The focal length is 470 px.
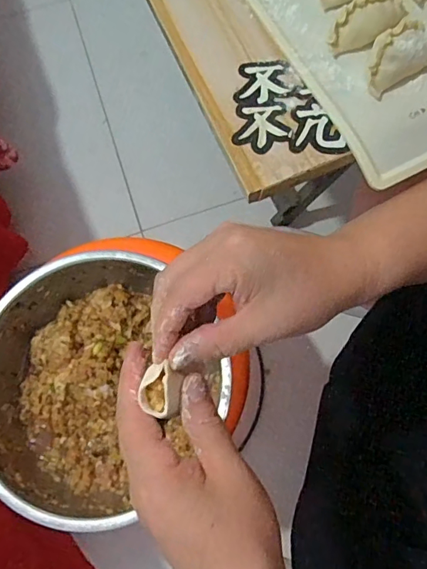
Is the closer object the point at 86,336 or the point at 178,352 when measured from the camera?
the point at 178,352

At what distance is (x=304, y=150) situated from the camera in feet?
0.97

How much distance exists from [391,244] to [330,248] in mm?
34

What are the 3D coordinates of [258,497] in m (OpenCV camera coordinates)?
(0.022, 0.105, 0.243)

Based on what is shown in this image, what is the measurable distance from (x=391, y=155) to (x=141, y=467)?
237mm

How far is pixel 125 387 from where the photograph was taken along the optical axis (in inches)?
10.29

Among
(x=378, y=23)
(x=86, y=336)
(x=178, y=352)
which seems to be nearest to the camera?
(x=178, y=352)

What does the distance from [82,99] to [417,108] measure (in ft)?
2.77

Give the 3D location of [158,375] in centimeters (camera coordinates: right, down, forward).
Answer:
(-3.0, 4.8, 25.8)

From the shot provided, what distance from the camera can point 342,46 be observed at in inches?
12.09

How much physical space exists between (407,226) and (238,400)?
21.9 centimetres

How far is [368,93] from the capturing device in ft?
0.98

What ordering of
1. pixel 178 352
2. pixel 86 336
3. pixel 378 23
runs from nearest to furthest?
pixel 178 352 < pixel 378 23 < pixel 86 336

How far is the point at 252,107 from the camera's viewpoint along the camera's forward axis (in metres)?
0.31

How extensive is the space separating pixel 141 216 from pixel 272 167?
0.59 m

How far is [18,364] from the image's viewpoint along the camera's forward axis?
18.42 inches

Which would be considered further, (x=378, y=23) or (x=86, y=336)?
(x=86, y=336)

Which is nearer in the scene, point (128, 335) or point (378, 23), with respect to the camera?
point (378, 23)

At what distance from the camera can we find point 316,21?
319 mm

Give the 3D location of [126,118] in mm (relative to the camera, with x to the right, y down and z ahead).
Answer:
(-167, -323, 883)

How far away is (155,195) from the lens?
83.9 centimetres

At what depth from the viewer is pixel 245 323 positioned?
25.4 centimetres

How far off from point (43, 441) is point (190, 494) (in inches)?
10.80
